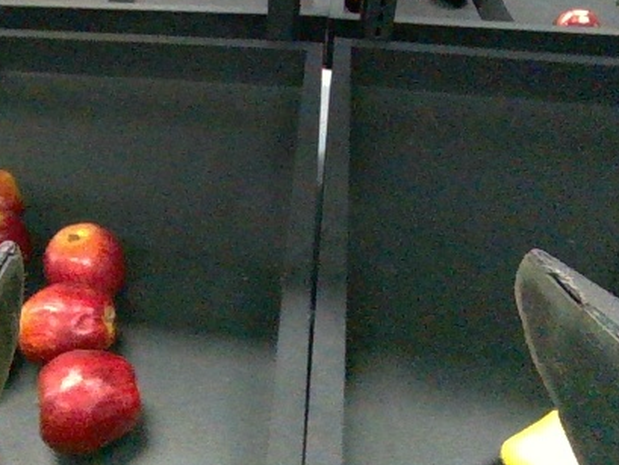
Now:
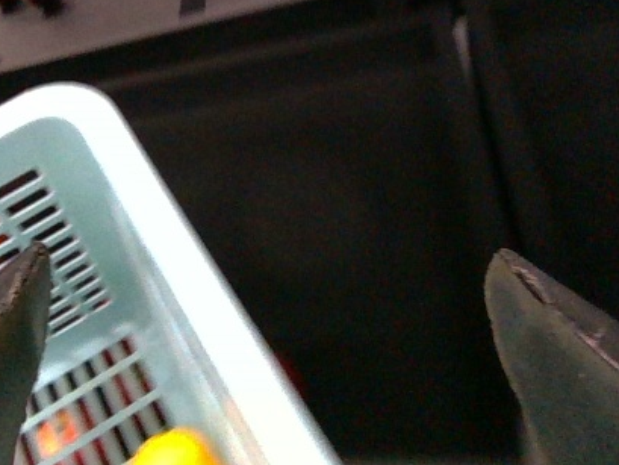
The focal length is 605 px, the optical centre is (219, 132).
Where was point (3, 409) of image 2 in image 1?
on the gripper
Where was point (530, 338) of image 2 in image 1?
on the gripper
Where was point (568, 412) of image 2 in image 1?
on the gripper
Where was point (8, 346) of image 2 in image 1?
on the gripper
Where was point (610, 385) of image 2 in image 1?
on the gripper
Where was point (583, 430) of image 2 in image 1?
on the gripper
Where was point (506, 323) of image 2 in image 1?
on the gripper
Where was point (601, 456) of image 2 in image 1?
on the gripper
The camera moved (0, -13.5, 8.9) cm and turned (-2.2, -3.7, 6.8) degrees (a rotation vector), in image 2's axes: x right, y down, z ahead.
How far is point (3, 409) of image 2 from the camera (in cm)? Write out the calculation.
Match in image 1: it moves with the camera, so can't triangulate
Depth ≈ 6.5 cm
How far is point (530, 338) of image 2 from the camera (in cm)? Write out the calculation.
Match in image 1: it moves with the camera, so can't triangulate
Depth ≈ 8.0 cm
